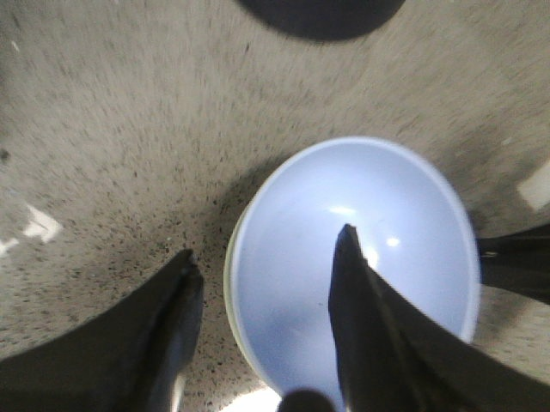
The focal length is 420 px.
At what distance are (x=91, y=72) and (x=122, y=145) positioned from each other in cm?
5.6

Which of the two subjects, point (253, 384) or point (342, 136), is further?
point (342, 136)

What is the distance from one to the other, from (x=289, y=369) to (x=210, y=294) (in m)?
0.07

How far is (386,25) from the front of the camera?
1.091 ft

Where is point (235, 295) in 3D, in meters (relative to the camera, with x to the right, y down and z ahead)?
(-0.020, 0.053, 0.207)

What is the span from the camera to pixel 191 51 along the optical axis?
0.30m

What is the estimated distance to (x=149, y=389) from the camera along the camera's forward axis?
78mm

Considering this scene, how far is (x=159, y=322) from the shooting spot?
0.08 meters

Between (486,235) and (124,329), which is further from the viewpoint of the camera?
(486,235)

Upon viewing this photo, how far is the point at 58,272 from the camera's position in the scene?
240 millimetres

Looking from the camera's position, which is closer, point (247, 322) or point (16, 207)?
point (247, 322)

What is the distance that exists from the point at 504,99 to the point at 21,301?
14.13 inches

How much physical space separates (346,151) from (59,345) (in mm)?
175

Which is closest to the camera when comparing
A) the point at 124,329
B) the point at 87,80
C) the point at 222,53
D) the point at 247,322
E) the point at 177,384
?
the point at 124,329

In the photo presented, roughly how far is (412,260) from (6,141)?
10.00 inches

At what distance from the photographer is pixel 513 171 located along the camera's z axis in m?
0.32

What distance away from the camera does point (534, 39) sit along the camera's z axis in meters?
0.35

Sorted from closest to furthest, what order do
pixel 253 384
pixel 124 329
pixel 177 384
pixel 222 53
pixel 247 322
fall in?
pixel 124 329 < pixel 177 384 < pixel 247 322 < pixel 253 384 < pixel 222 53

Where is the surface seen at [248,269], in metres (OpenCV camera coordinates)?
(-0.015, 0.047, 0.237)

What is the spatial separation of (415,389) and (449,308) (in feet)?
0.56

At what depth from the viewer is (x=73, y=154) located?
0.861ft

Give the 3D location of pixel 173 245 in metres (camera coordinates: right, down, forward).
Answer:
(-0.063, 0.036, 0.257)

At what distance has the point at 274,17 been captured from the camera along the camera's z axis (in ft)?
0.96
